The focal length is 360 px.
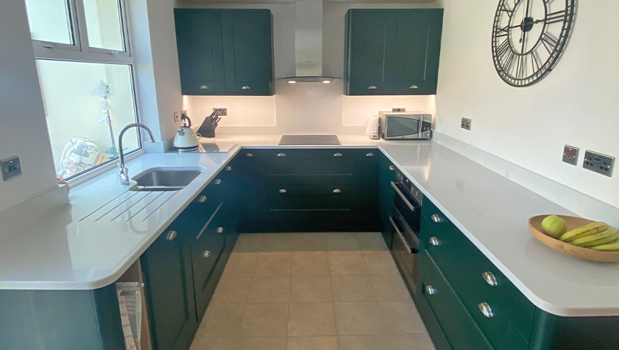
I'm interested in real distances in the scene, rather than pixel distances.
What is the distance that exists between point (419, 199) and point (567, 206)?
0.74 m

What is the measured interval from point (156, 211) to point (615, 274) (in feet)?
5.96

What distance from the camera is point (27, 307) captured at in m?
1.19

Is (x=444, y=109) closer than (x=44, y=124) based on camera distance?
No

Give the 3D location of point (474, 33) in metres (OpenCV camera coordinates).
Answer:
(1.25, -1.06, 2.69)

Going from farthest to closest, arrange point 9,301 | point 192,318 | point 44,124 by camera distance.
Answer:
point 192,318
point 44,124
point 9,301

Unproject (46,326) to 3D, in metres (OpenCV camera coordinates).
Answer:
(-0.90, 0.52, 1.22)

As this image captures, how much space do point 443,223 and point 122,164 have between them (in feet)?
6.14

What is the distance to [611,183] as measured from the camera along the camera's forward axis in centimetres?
152

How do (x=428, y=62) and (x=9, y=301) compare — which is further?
(x=428, y=62)

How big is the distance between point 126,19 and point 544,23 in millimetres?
2854

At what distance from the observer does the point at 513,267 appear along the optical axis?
47.1 inches

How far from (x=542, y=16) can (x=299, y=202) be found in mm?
2335

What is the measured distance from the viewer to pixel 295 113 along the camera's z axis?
3881 millimetres

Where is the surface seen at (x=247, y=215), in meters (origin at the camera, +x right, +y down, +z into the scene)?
(-0.61, 0.40, 3.48)

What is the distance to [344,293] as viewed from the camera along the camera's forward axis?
8.43 ft

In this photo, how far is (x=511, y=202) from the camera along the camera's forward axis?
1807mm

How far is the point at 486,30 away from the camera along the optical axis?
252 centimetres

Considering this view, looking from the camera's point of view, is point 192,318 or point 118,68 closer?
point 192,318

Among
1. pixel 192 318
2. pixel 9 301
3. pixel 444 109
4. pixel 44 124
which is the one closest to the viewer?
pixel 9 301

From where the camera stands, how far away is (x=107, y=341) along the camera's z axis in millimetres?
1229

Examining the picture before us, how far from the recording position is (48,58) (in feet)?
6.40

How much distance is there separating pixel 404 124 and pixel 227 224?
1.91 metres
